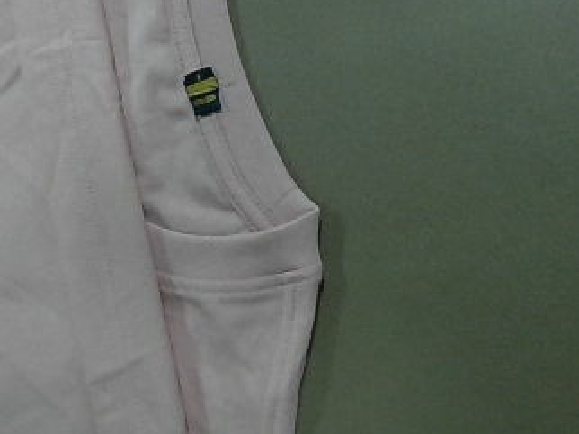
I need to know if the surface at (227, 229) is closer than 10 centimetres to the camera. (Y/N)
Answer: N
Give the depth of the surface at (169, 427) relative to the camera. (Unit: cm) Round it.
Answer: approx. 30 centimetres
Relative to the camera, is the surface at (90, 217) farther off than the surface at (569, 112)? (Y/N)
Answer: Y
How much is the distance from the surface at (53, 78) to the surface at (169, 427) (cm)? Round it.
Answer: approx. 14 centimetres
